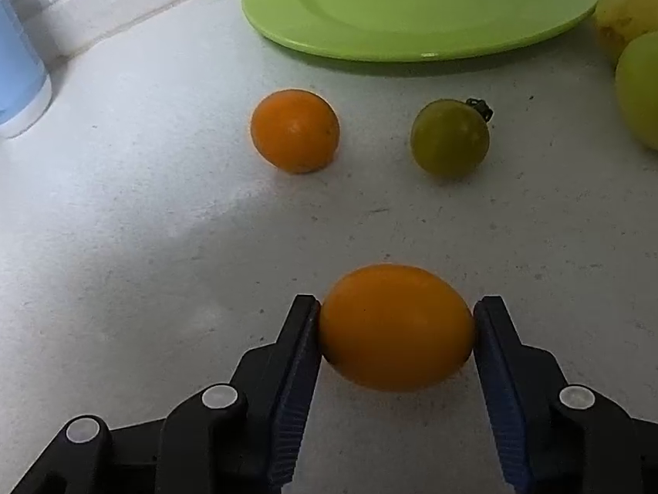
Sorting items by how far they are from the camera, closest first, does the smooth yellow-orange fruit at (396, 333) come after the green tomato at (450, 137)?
No
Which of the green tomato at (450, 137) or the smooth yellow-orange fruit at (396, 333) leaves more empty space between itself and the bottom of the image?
The green tomato
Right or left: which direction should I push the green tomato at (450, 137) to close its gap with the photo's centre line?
Left
